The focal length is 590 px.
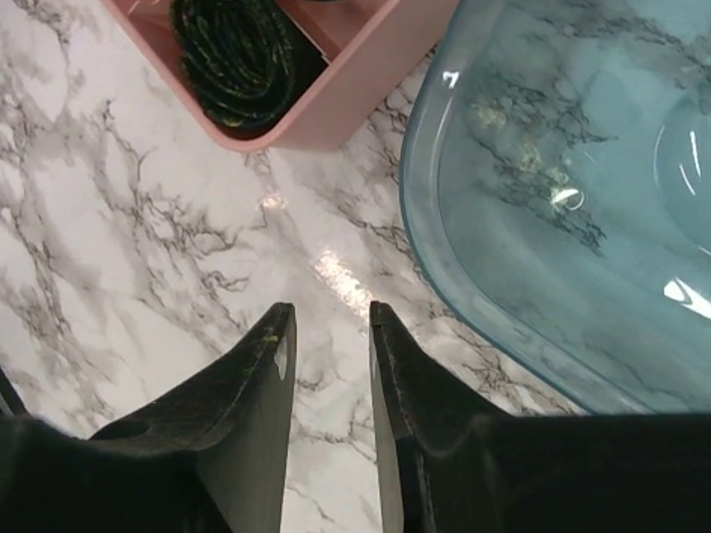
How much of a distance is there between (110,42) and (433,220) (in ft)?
0.98

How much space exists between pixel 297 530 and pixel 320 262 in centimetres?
16.4

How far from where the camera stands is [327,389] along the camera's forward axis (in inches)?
13.98

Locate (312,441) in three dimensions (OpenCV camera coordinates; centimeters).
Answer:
(-2.6, 10.5, 36.1)

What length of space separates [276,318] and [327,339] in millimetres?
222

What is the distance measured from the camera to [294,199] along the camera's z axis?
1.177 feet

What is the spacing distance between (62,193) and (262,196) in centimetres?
17.4

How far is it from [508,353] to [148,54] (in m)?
0.22

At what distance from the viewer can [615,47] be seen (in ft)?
0.94

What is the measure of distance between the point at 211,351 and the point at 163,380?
46mm

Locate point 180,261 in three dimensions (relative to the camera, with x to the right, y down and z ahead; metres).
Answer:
(-0.117, -0.004, 0.394)

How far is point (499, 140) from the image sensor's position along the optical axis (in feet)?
1.02

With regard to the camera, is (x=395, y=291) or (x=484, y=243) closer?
(x=484, y=243)

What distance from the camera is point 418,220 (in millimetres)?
247

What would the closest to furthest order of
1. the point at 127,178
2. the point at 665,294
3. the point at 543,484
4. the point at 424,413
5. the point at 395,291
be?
the point at 543,484 < the point at 424,413 < the point at 665,294 < the point at 395,291 < the point at 127,178

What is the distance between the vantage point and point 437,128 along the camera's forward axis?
245 mm

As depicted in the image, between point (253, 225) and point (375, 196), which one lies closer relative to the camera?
point (375, 196)

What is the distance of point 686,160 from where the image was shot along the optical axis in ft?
0.91

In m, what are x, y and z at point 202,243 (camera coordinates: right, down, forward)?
(-0.100, -0.016, 0.387)

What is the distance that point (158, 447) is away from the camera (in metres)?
0.06

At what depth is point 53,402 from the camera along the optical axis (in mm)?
446

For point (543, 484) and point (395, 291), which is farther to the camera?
point (395, 291)

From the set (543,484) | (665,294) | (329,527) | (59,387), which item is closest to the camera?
(543,484)
